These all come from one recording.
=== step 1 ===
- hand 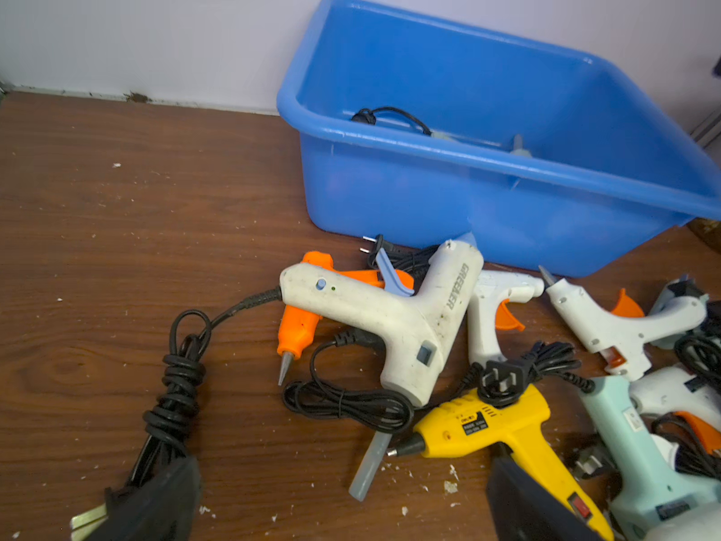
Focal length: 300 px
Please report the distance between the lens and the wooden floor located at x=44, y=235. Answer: 265 mm
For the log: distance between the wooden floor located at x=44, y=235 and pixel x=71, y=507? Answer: 231 mm
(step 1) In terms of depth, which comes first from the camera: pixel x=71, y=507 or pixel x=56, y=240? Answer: pixel x=71, y=507
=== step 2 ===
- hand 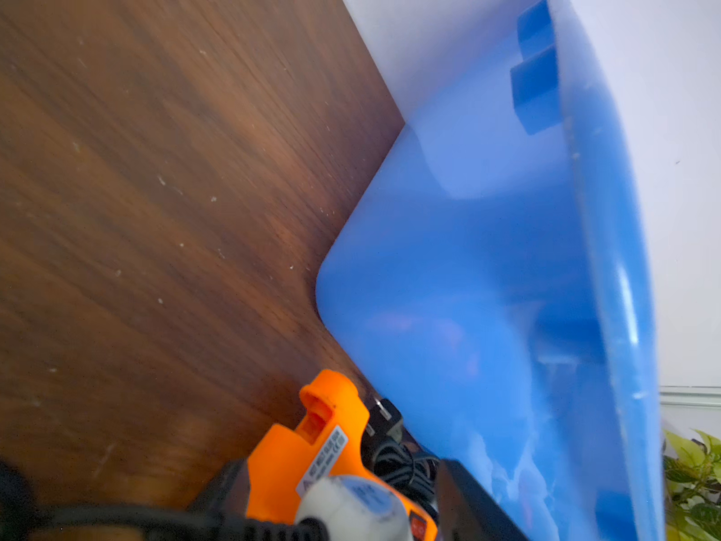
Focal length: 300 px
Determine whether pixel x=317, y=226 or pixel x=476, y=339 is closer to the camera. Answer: pixel x=476, y=339
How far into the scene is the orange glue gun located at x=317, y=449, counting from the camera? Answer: 118 mm
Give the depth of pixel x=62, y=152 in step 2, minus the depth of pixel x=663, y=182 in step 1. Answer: -234 mm
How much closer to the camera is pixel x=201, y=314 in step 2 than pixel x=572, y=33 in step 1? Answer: 369 mm
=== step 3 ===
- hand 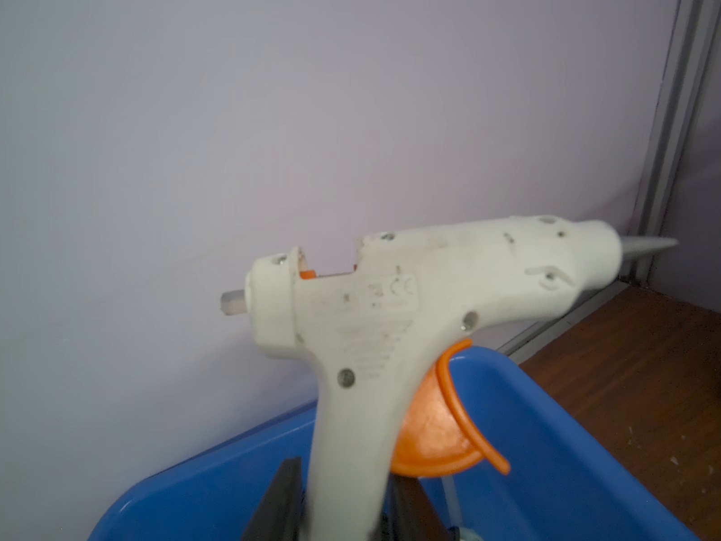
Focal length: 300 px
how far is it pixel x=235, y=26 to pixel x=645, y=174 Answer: 506 mm
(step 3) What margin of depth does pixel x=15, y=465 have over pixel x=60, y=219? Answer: 26 mm
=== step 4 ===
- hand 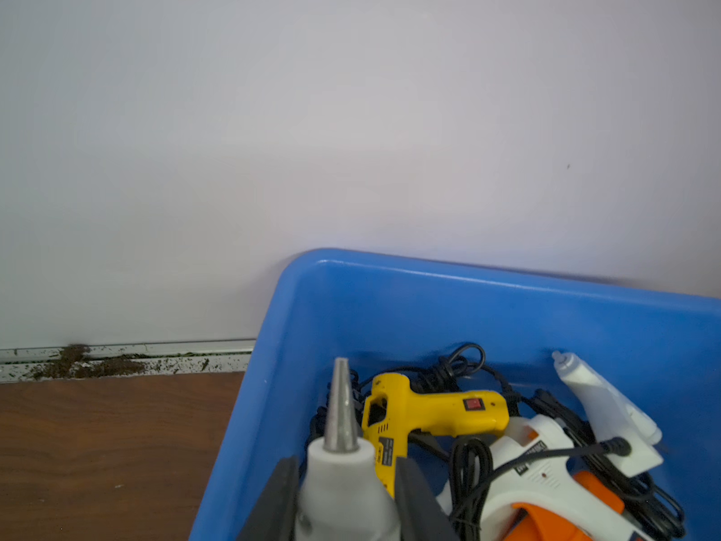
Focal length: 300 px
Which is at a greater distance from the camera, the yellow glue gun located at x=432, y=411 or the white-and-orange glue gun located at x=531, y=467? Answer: the yellow glue gun
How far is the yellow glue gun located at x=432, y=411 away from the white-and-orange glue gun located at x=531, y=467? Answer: 71 mm
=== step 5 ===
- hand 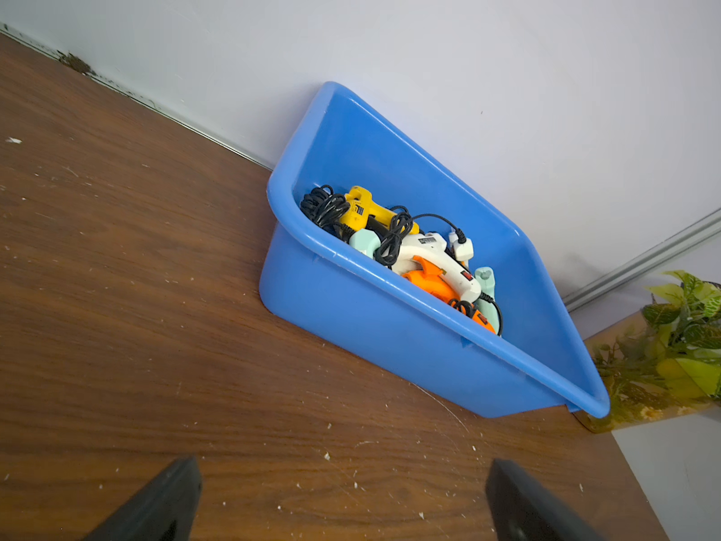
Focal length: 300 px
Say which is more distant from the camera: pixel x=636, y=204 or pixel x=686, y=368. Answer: pixel x=636, y=204
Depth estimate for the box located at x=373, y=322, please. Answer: 270 mm
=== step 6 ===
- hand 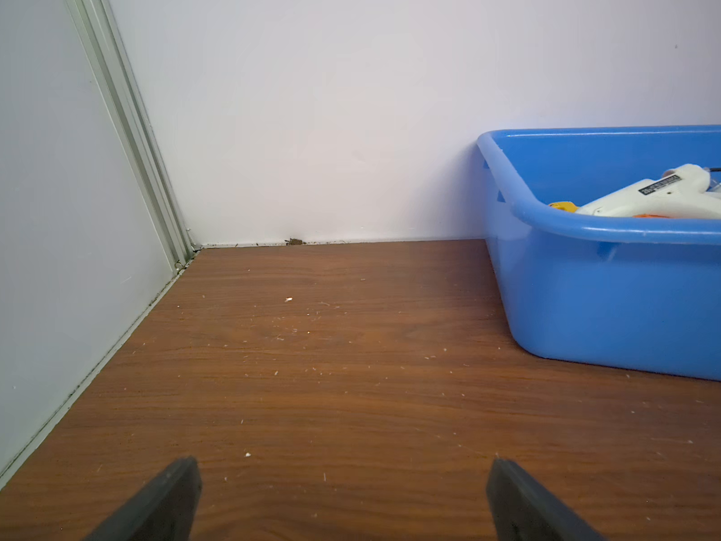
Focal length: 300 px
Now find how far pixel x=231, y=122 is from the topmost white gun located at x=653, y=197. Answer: 469 mm
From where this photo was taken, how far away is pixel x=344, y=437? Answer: 211 mm
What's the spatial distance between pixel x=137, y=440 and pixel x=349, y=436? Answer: 161 mm
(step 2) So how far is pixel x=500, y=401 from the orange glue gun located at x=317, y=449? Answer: 87 mm
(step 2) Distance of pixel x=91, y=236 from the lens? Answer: 92 mm
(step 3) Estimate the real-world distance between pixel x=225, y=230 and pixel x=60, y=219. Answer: 91 mm
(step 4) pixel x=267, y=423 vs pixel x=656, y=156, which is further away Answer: pixel x=656, y=156
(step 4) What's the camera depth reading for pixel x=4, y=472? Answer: 229 mm
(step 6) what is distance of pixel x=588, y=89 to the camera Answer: 410 mm
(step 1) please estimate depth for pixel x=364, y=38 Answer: 425 mm
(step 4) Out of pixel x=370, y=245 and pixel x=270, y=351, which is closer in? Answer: pixel x=270, y=351
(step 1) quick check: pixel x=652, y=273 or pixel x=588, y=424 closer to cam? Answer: pixel x=588, y=424
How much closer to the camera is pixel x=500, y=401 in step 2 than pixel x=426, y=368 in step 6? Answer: 120 mm
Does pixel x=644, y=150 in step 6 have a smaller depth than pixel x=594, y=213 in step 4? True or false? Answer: false
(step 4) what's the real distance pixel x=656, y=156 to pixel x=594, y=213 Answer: 44 mm
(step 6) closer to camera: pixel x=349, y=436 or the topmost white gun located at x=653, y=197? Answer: pixel x=349, y=436
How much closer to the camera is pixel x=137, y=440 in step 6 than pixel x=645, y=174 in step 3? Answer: 222 mm
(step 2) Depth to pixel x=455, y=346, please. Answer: 135 mm
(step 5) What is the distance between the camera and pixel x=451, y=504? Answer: 292 mm
